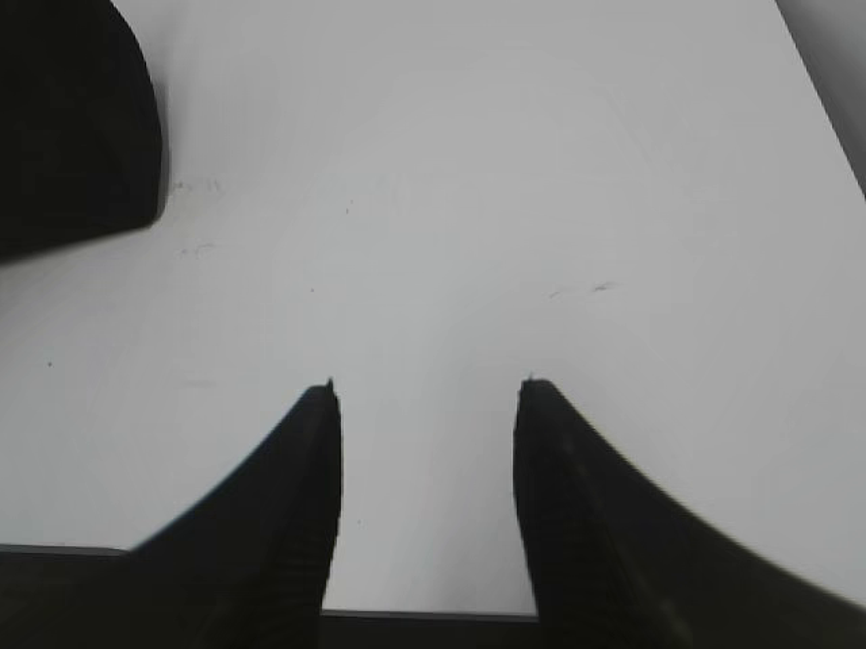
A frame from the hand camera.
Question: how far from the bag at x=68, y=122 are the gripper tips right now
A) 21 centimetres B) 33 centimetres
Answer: B

